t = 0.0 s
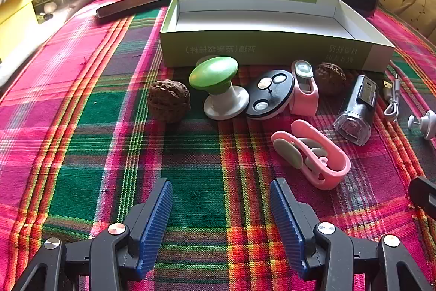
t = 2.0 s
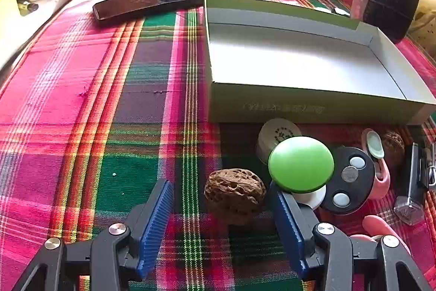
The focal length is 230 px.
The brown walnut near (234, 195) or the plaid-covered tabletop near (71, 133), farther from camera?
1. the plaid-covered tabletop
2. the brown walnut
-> 1
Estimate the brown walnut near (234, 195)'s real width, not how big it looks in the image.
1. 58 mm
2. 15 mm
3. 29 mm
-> 3
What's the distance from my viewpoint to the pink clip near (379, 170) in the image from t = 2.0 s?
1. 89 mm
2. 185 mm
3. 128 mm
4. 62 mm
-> 3
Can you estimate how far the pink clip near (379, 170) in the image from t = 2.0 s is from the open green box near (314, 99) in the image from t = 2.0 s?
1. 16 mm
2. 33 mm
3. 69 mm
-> 3
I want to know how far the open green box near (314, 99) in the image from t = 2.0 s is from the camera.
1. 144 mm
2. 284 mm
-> 1
